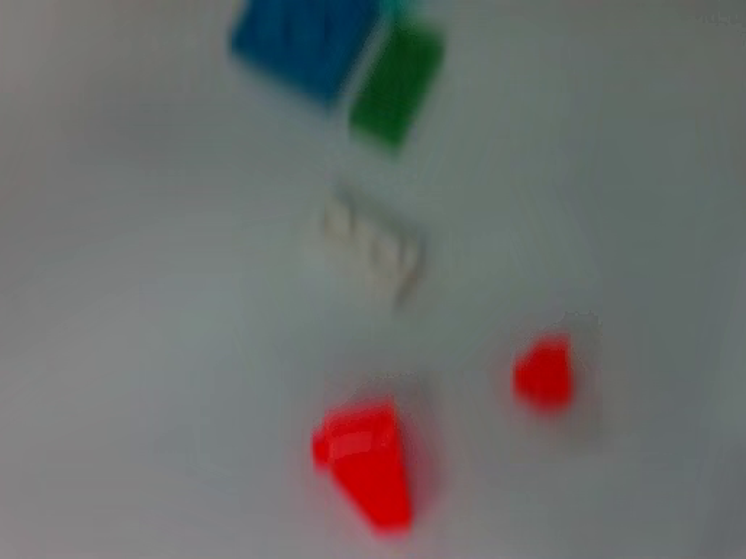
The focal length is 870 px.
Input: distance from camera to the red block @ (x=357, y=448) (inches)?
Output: approx. 9.1 in
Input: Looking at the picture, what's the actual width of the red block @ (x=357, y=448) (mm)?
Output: approx. 19 mm
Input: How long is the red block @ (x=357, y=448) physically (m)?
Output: approx. 0.030 m
